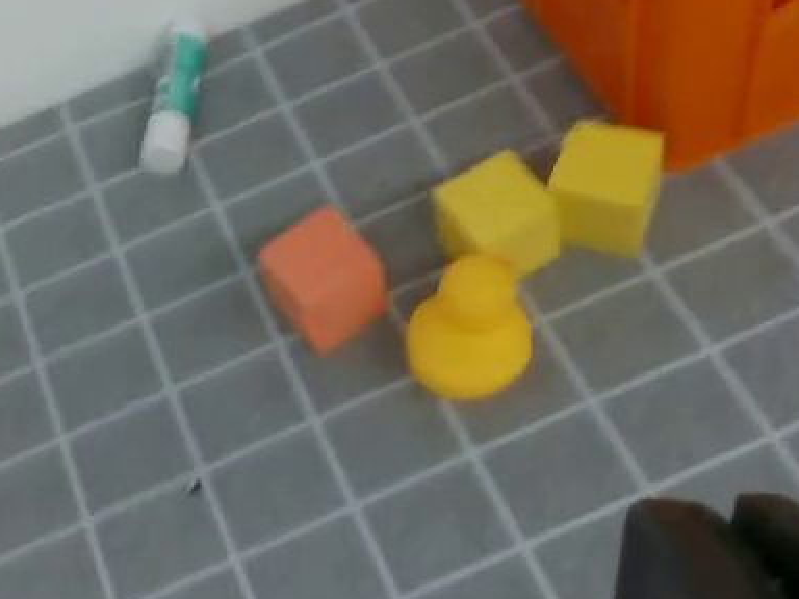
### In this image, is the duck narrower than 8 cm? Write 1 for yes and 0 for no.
1

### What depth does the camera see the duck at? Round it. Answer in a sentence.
The camera depth at the duck is 48 cm.

